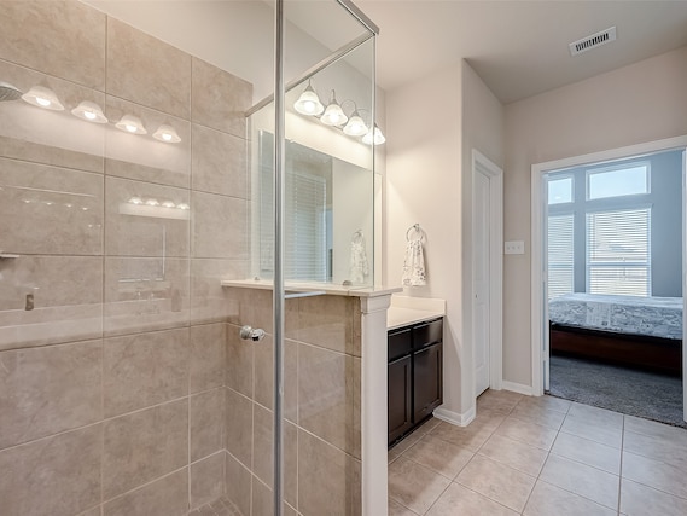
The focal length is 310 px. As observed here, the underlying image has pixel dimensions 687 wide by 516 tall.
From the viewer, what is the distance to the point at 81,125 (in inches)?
46.7

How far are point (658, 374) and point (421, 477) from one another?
127 inches

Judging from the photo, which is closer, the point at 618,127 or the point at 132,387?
the point at 132,387

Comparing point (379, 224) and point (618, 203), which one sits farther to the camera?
point (618, 203)

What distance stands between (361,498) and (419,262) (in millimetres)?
1736

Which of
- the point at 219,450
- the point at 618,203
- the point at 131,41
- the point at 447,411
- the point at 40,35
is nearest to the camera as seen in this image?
the point at 40,35

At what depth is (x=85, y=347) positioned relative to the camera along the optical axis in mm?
1213

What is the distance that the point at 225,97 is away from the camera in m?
1.61

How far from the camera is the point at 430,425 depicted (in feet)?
7.75

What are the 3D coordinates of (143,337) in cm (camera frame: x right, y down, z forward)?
(-86, 34, 136)

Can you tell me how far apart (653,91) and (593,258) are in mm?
3774

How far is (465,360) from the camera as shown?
2.41m

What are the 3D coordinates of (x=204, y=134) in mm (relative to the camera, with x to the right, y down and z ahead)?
(-673, -597, 1524)

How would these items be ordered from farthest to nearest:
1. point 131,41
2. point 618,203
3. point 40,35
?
point 618,203 → point 131,41 → point 40,35

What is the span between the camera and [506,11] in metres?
1.99

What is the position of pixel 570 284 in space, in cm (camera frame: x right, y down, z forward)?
(408, 48, 560)

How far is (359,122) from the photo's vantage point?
1.70 m

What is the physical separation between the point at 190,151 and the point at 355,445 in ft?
4.79

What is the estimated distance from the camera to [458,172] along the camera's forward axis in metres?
2.41

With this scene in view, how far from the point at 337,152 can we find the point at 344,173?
14cm

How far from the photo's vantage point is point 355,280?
139cm

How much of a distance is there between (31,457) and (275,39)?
1.90 meters

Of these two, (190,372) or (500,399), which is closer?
(190,372)
